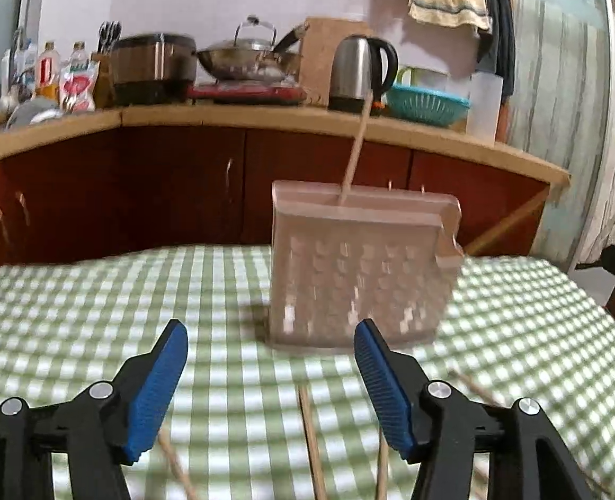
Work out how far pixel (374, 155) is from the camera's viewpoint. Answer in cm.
66.5
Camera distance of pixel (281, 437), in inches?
8.6
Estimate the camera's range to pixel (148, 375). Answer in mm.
78
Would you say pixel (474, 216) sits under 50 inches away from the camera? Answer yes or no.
yes
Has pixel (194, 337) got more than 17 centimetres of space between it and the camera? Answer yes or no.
yes
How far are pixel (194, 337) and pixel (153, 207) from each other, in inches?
24.5
